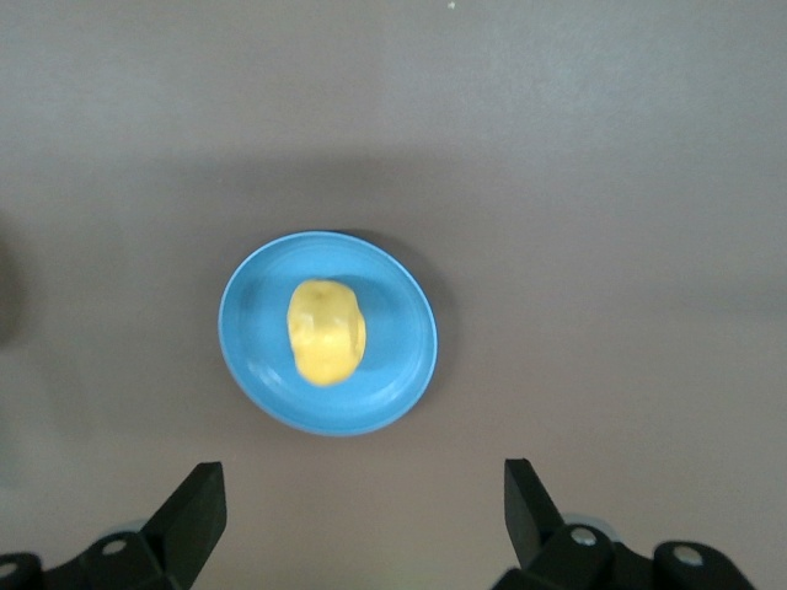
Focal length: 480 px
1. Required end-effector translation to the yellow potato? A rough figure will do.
In gripper coordinates, the offset from the fingertips to the yellow potato is 4 centimetres left, 0 centimetres up and 23 centimetres forward.
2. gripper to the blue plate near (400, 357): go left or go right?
To line up with the blue plate, the gripper must shift right.
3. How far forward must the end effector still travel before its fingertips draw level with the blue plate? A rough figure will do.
The axial distance from the jaws to the blue plate is 27 centimetres.
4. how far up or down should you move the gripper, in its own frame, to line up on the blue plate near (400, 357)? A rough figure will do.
The gripper's vertical error to the blue plate near (400, 357), expressed in its own frame, is 3 centimetres down.
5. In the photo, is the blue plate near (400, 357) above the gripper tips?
Yes.
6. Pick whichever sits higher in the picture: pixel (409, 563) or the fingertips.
The fingertips are higher in the picture.
